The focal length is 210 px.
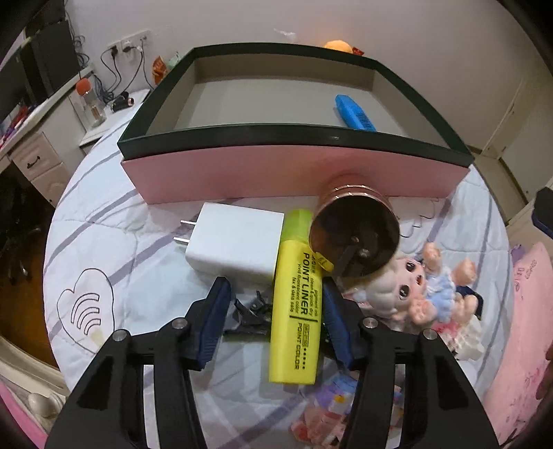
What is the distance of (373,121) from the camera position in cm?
21.6

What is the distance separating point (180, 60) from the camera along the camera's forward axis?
0.172m

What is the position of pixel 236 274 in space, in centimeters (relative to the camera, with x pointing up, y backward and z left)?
(-2.6, -11.2, 1.9)

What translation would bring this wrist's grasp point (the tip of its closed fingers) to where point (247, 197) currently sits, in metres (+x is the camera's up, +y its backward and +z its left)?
(0.056, -0.019, 0.016)

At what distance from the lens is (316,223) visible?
98 millimetres

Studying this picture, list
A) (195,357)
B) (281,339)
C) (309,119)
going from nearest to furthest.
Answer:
1. (195,357)
2. (281,339)
3. (309,119)

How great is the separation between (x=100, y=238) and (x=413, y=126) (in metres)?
0.340

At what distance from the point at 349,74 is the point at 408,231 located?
0.266 metres

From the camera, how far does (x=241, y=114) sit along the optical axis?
198mm

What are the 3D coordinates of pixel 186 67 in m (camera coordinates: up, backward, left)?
(0.197, -0.191, 0.105)

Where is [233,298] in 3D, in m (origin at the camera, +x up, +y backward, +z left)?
(-0.040, -0.115, 0.022)

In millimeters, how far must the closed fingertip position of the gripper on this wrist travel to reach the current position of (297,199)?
62

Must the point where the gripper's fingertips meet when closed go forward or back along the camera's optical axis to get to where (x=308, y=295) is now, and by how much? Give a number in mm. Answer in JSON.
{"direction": "back", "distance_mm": 33}

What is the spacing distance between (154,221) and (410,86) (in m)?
0.313

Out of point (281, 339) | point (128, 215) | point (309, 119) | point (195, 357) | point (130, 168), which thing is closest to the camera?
point (195, 357)

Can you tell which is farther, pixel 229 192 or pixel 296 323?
pixel 229 192

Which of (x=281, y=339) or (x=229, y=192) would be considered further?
(x=229, y=192)

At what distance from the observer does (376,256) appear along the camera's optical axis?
0.316 ft

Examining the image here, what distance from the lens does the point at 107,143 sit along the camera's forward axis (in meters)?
0.181

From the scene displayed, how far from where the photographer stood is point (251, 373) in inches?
3.70

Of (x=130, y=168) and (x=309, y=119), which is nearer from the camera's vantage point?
(x=130, y=168)

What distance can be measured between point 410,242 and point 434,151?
0.242 feet

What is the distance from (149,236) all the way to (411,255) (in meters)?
0.190

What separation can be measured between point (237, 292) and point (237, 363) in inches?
1.63

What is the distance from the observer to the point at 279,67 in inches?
9.70

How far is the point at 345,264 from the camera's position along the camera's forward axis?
0.100 meters

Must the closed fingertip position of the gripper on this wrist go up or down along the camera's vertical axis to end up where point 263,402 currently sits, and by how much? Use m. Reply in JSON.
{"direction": "down", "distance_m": 0.059}
